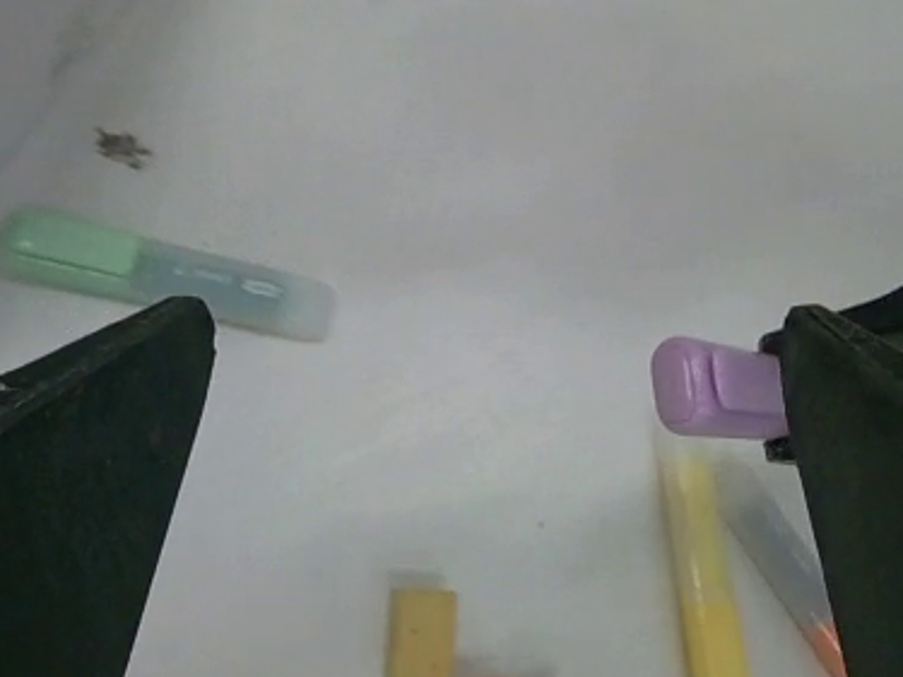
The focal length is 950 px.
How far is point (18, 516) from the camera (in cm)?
9.5
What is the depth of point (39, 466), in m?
0.10
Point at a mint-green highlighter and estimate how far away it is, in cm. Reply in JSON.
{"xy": [44, 246], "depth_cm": 33.2}
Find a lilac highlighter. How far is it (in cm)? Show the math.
Position in the image: (713, 391)
Endpoints: (716, 434), (722, 345)
Apparent size = √((722 - 716)² + (434 - 345)²) = 89 px
Physical size ≈ 2.2 cm
Depth = focal length × physical size / apparent size = 950 × 2.2 / 89 = 23.5 cm
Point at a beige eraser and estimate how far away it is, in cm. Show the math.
Position in the image: (420, 654)
Endpoints: (389, 638), (454, 641)
Apparent size = √((454 - 389)² + (641 - 638)²) = 65 px
Physical size ≈ 2.4 cm
Depth = focal length × physical size / apparent size = 950 × 2.4 / 65 = 35.1 cm
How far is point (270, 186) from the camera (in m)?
0.39
